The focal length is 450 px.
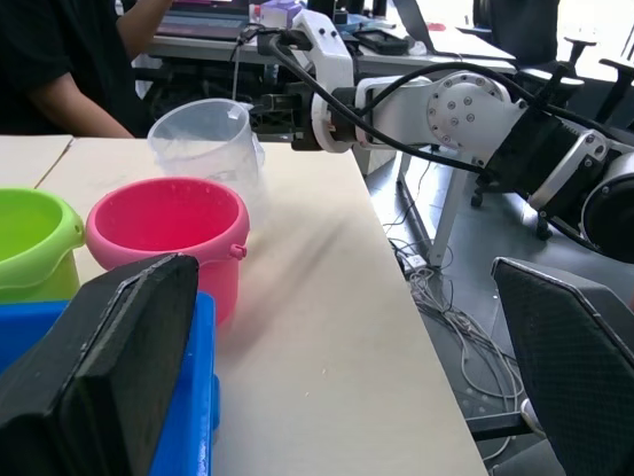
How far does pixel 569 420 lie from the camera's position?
6.9cm

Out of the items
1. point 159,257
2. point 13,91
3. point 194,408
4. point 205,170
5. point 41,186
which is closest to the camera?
point 159,257

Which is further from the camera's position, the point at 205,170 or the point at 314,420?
the point at 205,170

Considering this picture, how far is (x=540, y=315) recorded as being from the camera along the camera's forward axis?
7.8 cm

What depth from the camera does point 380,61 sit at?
1050 millimetres

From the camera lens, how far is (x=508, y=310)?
92 mm

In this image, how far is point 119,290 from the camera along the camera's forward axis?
0.236ft

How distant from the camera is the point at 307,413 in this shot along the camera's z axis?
0.999ft

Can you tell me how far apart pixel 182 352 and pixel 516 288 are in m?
0.067

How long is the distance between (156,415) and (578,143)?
31.5 cm

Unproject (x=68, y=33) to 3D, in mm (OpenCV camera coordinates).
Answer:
(-475, -390, 873)

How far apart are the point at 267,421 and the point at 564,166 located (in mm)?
265

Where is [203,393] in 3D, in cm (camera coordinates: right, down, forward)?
(-5.6, 7.7, 22.4)

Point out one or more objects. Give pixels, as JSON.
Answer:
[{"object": "clear cup", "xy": [205, 141]}]

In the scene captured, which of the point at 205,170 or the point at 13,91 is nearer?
the point at 205,170

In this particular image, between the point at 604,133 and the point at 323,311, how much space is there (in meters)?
0.256

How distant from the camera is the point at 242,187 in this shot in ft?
1.444

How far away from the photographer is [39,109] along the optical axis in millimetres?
894
